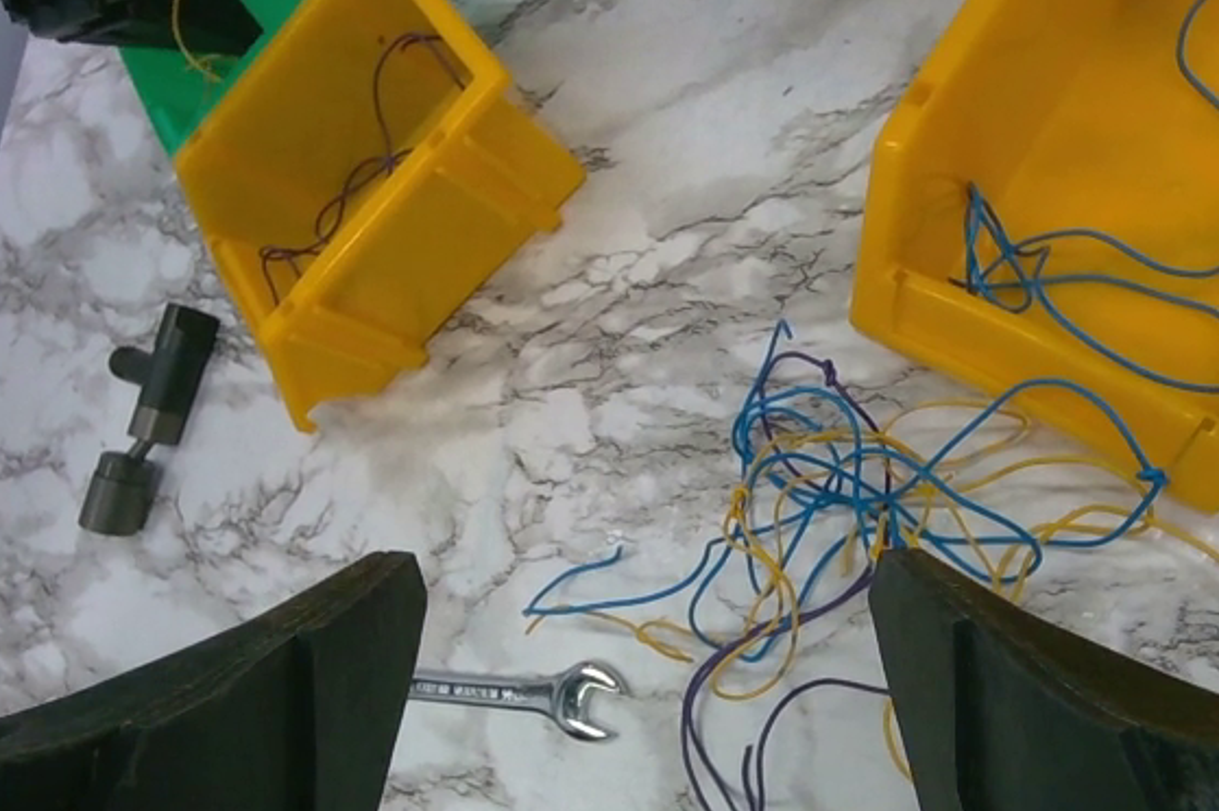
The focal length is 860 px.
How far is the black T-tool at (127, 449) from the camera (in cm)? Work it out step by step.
Physical size ≈ 12.7 cm
Opposite edges: (98, 533), (178, 305)
Size in the image = sqrt((178 - 98)^2 + (533 - 305)^2) = 242 px
Distance from the camera = focal length * physical size / size in the image = 860 * 12.7 / 242 = 45.1 cm
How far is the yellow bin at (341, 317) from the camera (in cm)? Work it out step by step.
Physical size ≈ 13.1 cm
Opposite edges: (239, 78), (464, 297)
Size in the image = sqrt((464 - 239)^2 + (297 - 78)^2) = 314 px
Distance from the camera = focal length * physical size / size in the image = 860 * 13.1 / 314 = 35.9 cm
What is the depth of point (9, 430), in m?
0.548
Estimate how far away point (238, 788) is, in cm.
8.8
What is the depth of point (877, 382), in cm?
30.1
